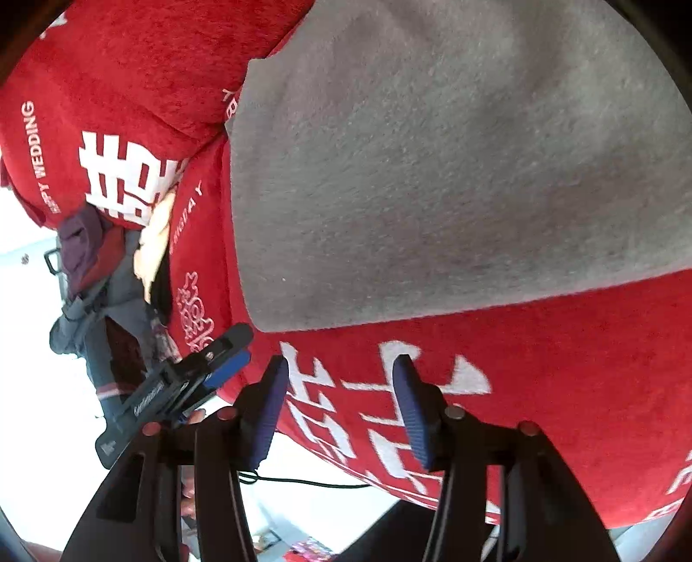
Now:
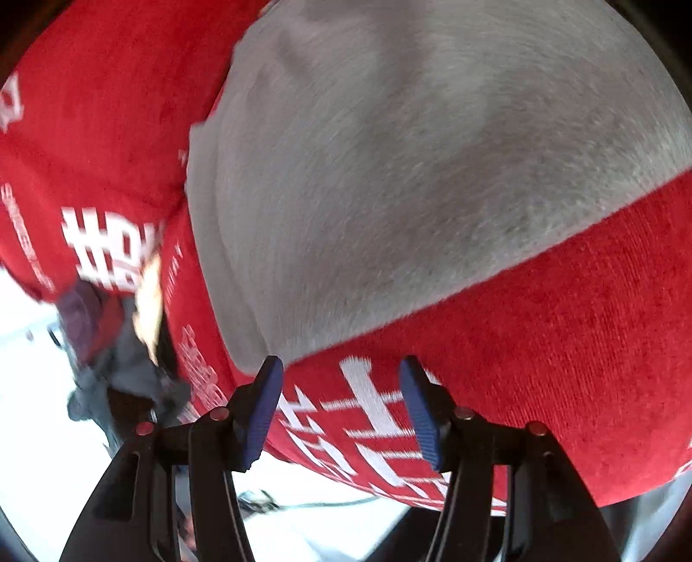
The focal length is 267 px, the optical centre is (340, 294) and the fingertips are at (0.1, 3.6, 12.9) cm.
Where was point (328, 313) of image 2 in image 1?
[402, 282]
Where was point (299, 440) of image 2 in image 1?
[300, 413]
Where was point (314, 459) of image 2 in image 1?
[309, 435]
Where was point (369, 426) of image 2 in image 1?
[392, 414]
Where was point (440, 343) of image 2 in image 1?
[505, 343]
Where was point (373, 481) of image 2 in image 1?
[371, 468]
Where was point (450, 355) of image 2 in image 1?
[511, 357]
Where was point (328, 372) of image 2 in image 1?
[364, 349]
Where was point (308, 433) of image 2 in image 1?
[314, 408]
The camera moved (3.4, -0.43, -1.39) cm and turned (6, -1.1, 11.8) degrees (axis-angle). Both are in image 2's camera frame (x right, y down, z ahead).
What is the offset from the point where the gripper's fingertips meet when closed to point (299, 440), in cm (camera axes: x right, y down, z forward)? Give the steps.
In image 1: (300, 413)
Lens distortion: too large to triangulate
Depth by eye ≈ 24.6 cm
Right of the camera ≈ -4.2 cm
Down from the camera ≈ 15.2 cm
From the fingertips = (right, down, depth) - fingertips = (-4.2, 15.2, 24.6) - (0.1, 3.6, 12.9) = (-4.3, 11.6, 11.7) cm
Would the fingertips close on that exact spot? no
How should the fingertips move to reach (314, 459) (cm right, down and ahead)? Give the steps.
In image 1: (309, 435)
Lens distortion: too large to triangulate
Depth by eye ≈ 25.2 cm
Right of the camera ≈ -2.9 cm
Down from the camera ≈ 18.2 cm
From the fingertips = (right, down, depth) - fingertips = (-2.9, 18.2, 25.2) - (0.1, 3.6, 12.9) = (-3.0, 14.6, 12.3) cm
Would the fingertips close on that exact spot? no
